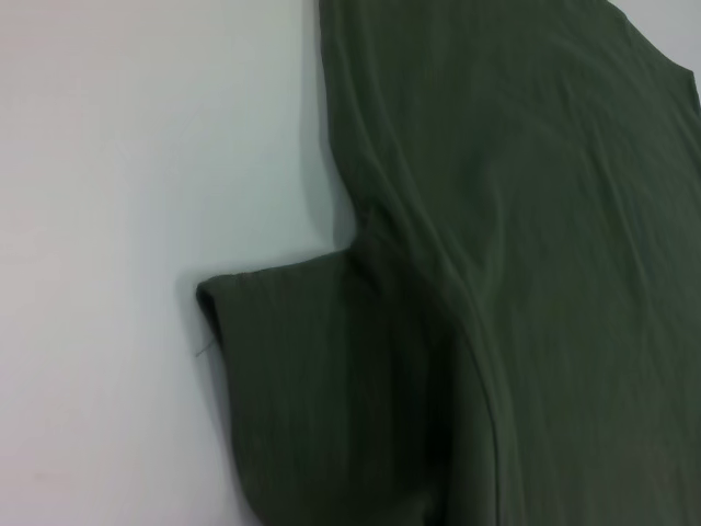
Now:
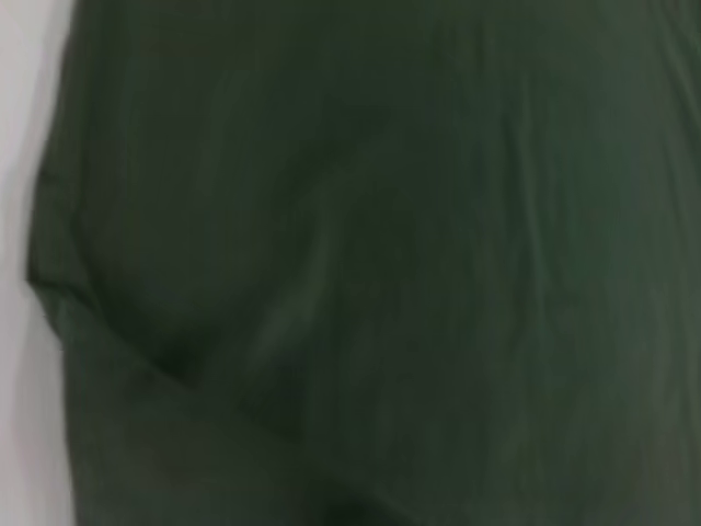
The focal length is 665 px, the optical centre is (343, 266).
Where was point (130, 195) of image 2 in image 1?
[377, 151]
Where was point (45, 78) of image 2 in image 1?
[307, 60]
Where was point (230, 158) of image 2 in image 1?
[430, 137]
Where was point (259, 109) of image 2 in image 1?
[439, 106]
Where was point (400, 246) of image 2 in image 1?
[548, 225]
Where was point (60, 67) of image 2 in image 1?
[315, 54]
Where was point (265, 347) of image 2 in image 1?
[482, 282]
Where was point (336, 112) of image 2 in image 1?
[486, 119]
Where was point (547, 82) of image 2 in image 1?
[610, 126]
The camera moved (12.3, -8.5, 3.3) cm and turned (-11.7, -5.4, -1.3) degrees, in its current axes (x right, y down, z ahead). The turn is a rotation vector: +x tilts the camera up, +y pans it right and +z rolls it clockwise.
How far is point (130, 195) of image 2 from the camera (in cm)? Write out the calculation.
Match in image 1: (377, 151)
Lens distortion: small
With the camera's turn undone = (377, 151) rotated by (11.7, 5.4, 1.3) degrees = (449, 4)
Shift in x = 449 - 130 = 319 px
Pixels from centre = 449 - 343 = 106 px
Depth = (focal length × move right - pixels from centre × move ahead) / shift = (665 × 12.3 - 106 × 3.3) / 319 = (8179.5 - 349.8) / 319 = 7829.7 / 319 = 24.5 cm
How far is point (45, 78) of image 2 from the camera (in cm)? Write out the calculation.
Match in image 1: (307, 60)
Lens distortion: small
With the camera's turn undone = (307, 60) rotated by (11.7, 5.4, 1.3) degrees = (376, -101)
Shift in x = 376 - 45 = 331 px
Pixels from centre = 376 - 343 = 33 px
Depth = (focal length × move right - pixels from centre × move ahead) / shift = (665 × 12.3 - 33 × 3.3) / 331 = (8179.5 - 108.9) / 331 = 8070.6 / 331 = 24.4 cm
